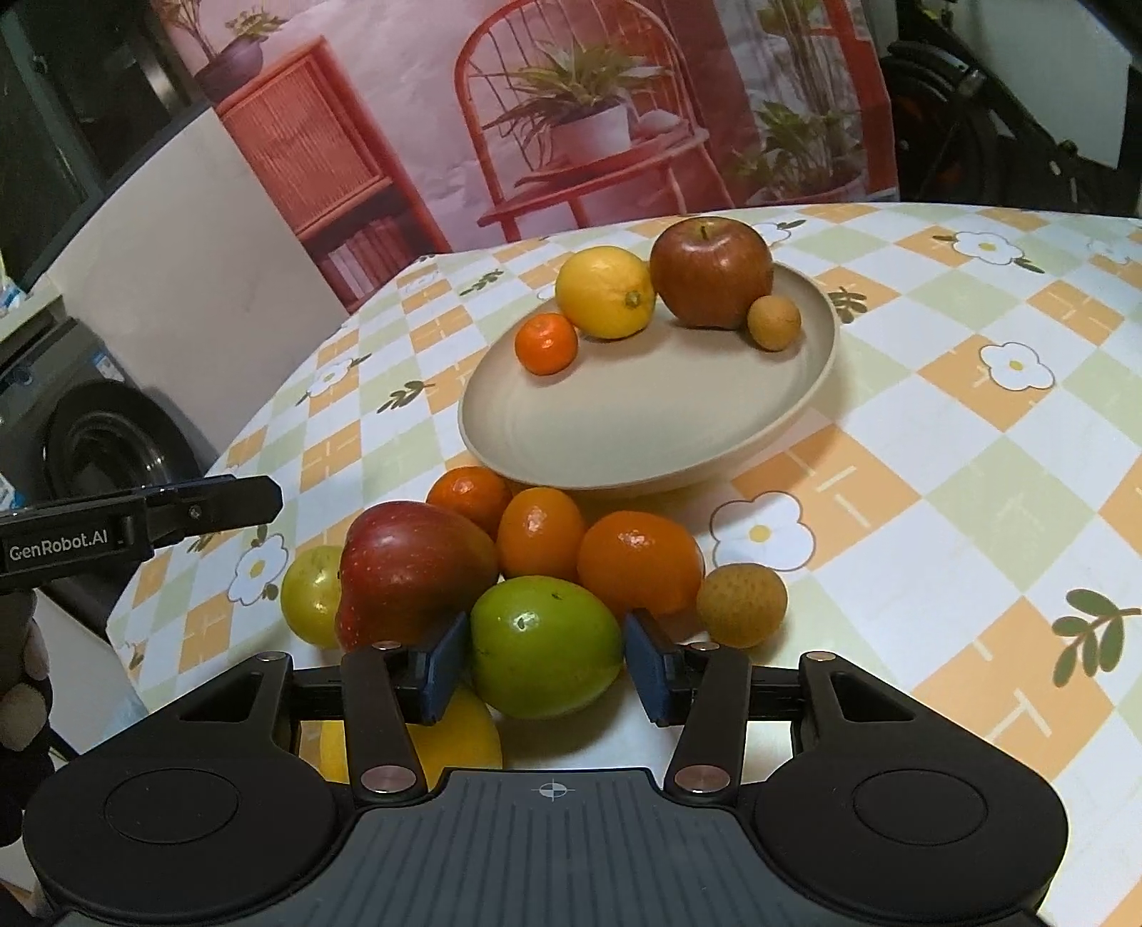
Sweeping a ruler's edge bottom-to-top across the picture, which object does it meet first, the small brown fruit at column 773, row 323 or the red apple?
the red apple
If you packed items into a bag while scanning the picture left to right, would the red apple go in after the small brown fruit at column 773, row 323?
no
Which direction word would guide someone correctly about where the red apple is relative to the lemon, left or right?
left
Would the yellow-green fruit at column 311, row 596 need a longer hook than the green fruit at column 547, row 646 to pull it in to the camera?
yes
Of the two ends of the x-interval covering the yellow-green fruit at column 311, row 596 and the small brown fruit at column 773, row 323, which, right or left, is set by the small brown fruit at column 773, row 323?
right
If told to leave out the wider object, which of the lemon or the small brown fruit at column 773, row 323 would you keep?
the small brown fruit
